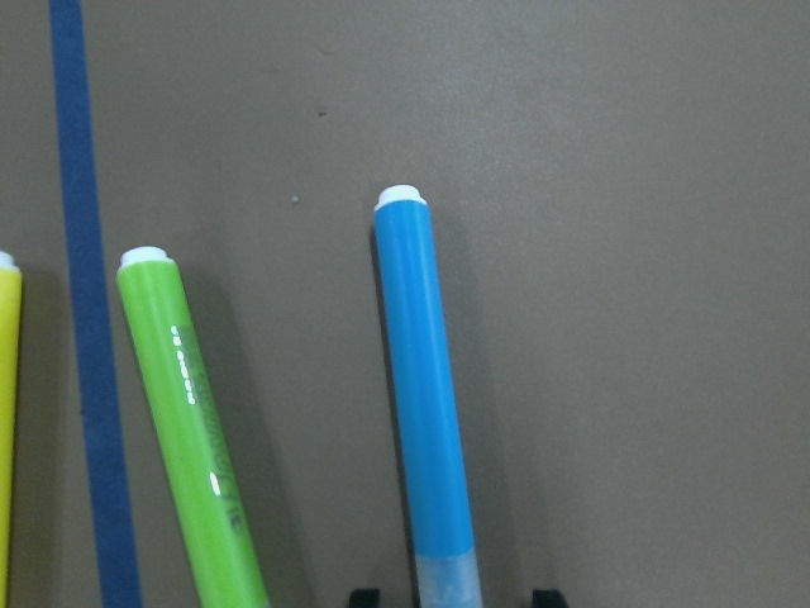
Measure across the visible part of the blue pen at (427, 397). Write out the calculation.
True span ≈ 1.4 cm
Edges: (396, 401), (453, 394)
Apparent span = √((453 − 396)² + (401 − 394)²) = 57 px
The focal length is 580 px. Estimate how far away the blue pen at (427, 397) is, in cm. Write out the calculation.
Distance = focal length × true span ÷ apparent span = 580 × 1.4 ÷ 57 = 14.2 cm
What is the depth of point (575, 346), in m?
0.17
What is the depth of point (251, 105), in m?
0.18
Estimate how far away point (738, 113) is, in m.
0.18
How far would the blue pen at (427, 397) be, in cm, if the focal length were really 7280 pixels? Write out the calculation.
Distance = focal length × true span ÷ apparent span = 7280 × 1.4 ÷ 57 = 178.8 cm
